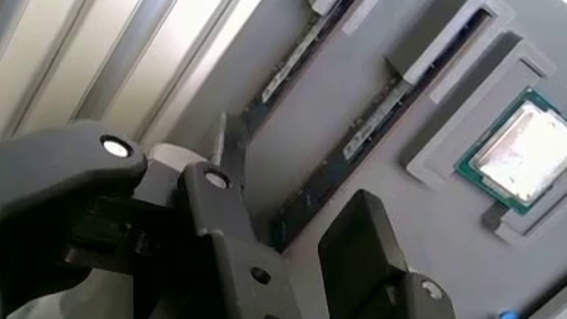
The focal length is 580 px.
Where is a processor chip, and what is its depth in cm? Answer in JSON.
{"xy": [529, 148], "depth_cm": 20.4}
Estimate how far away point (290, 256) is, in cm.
23.5
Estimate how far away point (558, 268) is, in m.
0.244
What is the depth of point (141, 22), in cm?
19.6
